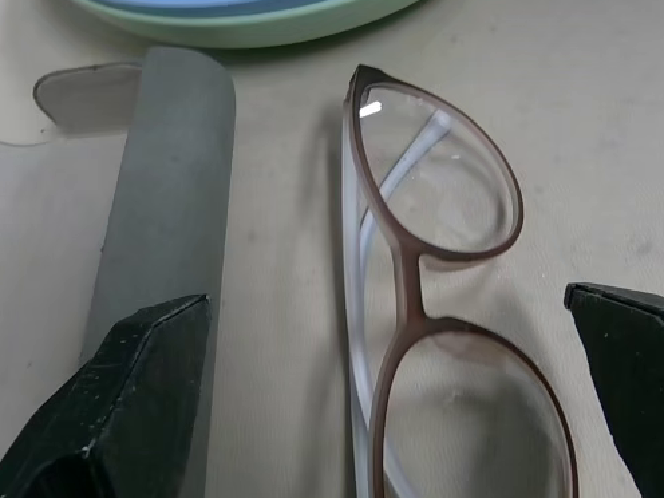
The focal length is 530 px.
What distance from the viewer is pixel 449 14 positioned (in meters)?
0.16

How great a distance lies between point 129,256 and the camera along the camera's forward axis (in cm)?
11.1

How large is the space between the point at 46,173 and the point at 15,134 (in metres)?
0.03

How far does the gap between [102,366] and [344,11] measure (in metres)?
0.12

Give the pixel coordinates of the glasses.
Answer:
(431, 327)

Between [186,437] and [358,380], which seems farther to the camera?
[358,380]

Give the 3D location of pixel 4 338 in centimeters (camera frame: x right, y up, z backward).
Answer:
(-8.2, -2.2, -13.1)

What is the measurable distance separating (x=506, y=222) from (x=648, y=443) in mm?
58

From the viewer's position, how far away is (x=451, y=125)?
0.439 feet

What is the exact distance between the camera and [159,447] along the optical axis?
7.4 centimetres

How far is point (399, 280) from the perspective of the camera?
0.12 metres

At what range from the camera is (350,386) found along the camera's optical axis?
0.11m

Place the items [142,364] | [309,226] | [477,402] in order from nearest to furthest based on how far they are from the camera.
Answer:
[142,364], [477,402], [309,226]

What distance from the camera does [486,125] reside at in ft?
0.45

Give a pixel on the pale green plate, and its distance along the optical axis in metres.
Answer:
[348, 16], 0.147 metres

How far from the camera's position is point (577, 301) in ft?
0.34

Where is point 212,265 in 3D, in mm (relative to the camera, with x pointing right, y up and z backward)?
(-27, -4, -120)

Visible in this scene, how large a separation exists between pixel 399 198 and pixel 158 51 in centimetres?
7.4

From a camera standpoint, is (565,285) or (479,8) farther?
(479,8)
